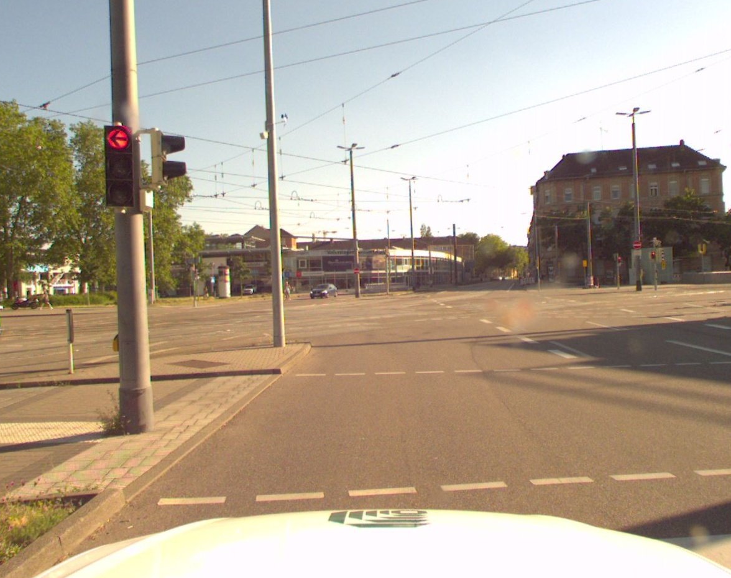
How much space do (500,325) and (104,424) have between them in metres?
15.0

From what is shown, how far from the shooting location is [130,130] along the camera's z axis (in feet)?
20.0

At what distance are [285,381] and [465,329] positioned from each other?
1015 centimetres

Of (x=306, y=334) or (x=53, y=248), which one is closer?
(x=306, y=334)

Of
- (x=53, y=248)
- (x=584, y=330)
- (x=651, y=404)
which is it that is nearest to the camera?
(x=651, y=404)

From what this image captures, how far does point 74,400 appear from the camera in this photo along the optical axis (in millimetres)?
8511

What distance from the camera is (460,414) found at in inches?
276

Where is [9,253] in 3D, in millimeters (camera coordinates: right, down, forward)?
(-34540, -3405, 58734)

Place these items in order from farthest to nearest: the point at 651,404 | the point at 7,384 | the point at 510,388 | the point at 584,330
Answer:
the point at 584,330, the point at 7,384, the point at 510,388, the point at 651,404

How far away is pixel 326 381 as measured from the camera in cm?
959

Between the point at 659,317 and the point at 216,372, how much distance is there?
17.7 m

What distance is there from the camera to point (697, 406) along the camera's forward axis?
723 centimetres

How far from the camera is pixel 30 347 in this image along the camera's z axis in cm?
1723

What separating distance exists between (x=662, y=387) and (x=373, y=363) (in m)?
5.08

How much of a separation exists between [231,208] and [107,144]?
78.0ft

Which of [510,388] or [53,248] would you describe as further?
[53,248]

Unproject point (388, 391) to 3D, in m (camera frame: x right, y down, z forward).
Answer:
(0.33, 1.45, 8.73)

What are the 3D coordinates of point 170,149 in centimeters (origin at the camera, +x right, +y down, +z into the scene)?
(-205, -146, 637)

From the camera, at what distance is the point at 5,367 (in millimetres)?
12905

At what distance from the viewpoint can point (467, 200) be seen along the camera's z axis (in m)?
31.1

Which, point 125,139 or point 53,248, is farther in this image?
point 53,248

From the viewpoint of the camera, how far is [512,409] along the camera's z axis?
7.18 meters

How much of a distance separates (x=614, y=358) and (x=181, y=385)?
8.21 m
